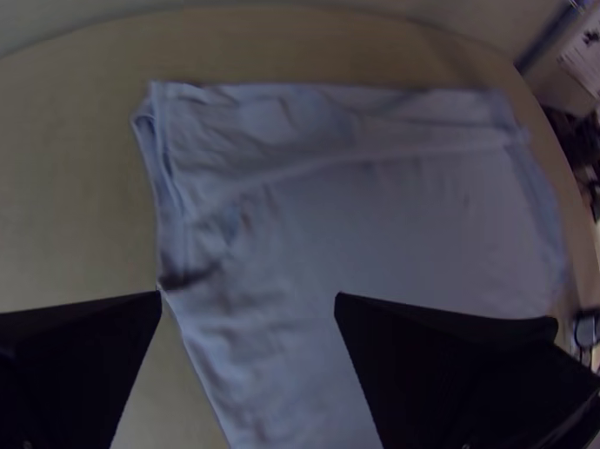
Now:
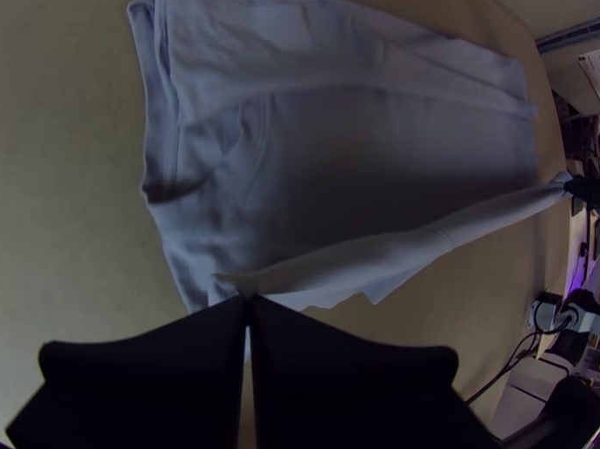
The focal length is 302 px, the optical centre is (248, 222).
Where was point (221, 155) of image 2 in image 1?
[225, 245]
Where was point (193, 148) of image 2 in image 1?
[200, 241]
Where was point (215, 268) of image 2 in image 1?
[229, 349]
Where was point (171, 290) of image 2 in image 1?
[191, 370]
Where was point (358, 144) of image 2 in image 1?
[352, 216]
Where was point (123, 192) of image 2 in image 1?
[141, 284]
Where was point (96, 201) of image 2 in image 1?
[118, 292]
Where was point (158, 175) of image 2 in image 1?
[172, 269]
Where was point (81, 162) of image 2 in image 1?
[102, 259]
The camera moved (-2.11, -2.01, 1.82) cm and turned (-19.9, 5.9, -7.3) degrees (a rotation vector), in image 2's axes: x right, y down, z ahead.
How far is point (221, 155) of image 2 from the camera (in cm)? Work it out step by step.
Match in image 1: (225, 245)
Lens distortion: small
With the camera's turn undone = (225, 245) rotated by (19.9, -5.9, 7.3) degrees = (196, 132)
Disparity in x = 196 - 221 = -25 px
Pixels from centre = 196 - 248 = -52 px
Depth = (focal length * move right - pixels from centre * move ahead) / disparity = (302 * (-2.11) - (-52) * 1.82) / (-25) = (-637.22 - (-94.64)) / (-25) = -542.58 / (-25) = 21.7 cm
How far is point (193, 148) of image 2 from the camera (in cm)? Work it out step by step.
Match in image 1: (200, 241)
Lens distortion: small
With the camera's turn undone = (200, 241) rotated by (19.9, -5.9, 7.3) degrees = (169, 124)
Disparity in x = 169 - 193 = -24 px
Pixels from centre = 169 - 248 = -79 px
Depth = (focal length * move right - pixels from centre * move ahead) / disparity = (302 * (-2.11) - (-79) * 1.82) / (-24) = (-637.22 - (-143.78)) / (-24) = -493.44 / (-24) = 20.6 cm
